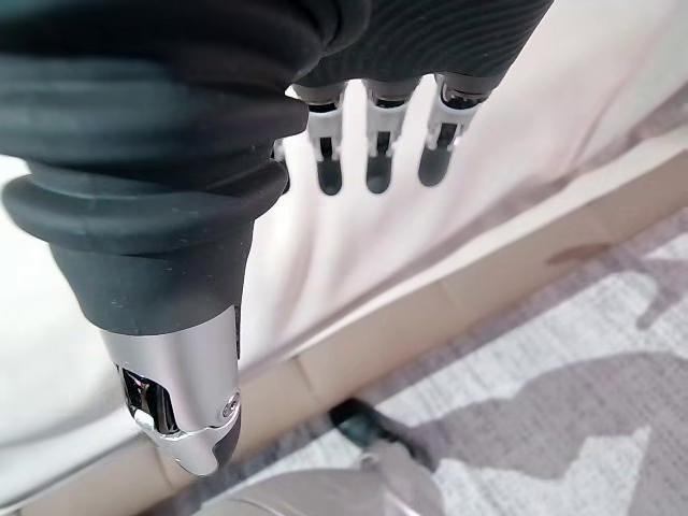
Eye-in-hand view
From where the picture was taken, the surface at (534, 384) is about 60.0cm away.
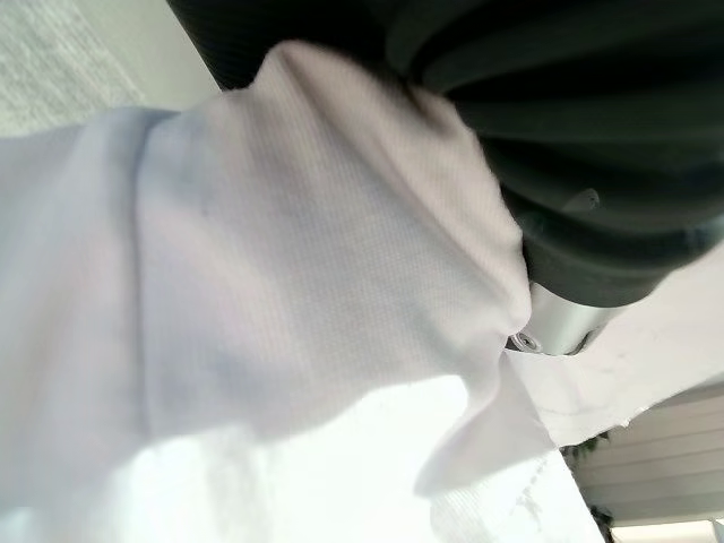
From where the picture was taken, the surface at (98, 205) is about 7.9cm away.
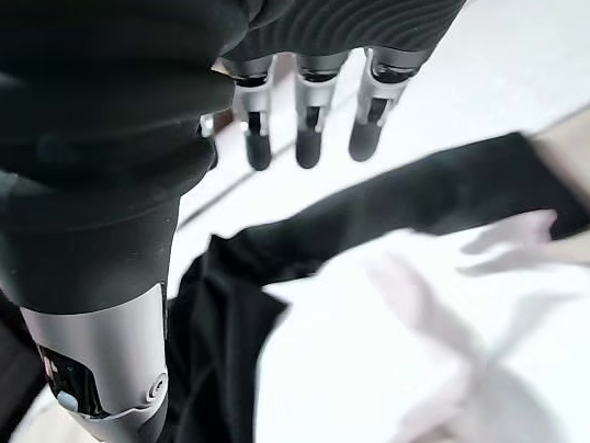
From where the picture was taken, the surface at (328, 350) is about 14.2cm away.
